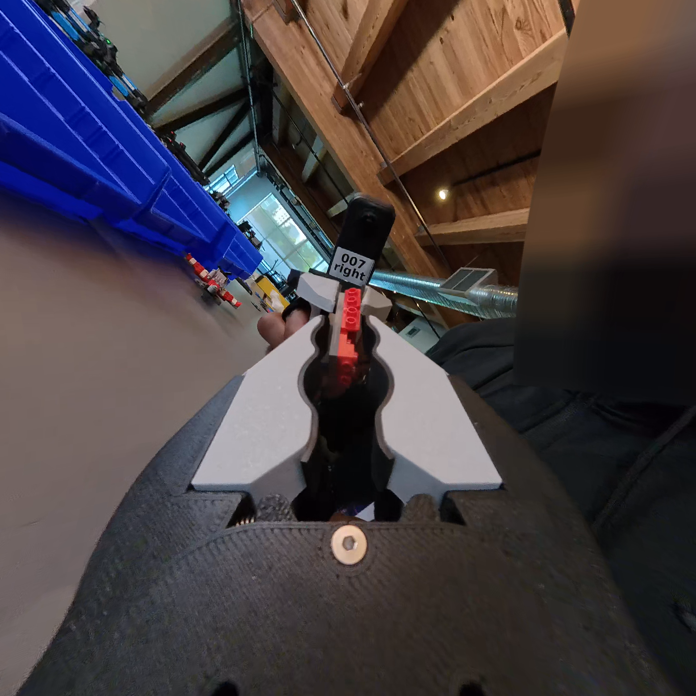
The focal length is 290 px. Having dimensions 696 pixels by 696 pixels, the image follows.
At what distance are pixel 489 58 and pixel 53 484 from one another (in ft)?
12.143

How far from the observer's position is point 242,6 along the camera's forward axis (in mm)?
3794

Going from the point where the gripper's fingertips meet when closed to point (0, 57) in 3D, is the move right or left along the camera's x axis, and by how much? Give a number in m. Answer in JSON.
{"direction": "left", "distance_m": 0.348}

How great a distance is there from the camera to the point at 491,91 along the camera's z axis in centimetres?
236.2

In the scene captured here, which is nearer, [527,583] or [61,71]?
[527,583]

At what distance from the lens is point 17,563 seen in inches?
3.71

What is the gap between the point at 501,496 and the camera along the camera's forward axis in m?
0.061

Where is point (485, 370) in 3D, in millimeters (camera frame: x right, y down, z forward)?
(140, 23, 299)

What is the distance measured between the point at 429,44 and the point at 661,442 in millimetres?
4050

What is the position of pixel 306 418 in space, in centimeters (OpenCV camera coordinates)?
(-1.1, 1.9, 7.9)

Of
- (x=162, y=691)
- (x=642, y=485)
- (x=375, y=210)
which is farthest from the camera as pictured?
(x=375, y=210)

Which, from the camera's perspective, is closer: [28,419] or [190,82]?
[28,419]

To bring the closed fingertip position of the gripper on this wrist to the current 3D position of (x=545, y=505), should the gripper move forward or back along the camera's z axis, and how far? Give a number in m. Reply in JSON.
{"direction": "back", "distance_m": 0.093}

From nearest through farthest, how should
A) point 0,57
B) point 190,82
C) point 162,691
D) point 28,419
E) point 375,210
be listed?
point 162,691
point 28,419
point 375,210
point 0,57
point 190,82

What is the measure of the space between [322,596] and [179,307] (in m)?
0.380

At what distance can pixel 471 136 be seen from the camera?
10.385 ft

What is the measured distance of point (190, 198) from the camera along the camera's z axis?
1.750ft

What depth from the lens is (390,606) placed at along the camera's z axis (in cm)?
4.4

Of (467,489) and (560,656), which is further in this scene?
(467,489)

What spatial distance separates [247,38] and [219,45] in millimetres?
414

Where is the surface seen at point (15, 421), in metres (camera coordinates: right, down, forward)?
(-0.139, 0.031, 0.122)

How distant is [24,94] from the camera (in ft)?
0.977

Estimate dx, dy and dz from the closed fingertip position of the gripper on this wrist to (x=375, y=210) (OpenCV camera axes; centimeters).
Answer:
(2.5, -10.8, 11.2)

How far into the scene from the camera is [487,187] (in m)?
3.485

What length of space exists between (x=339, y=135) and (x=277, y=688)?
557.3cm

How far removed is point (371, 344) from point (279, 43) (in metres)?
5.867

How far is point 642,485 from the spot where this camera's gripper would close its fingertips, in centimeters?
19.2
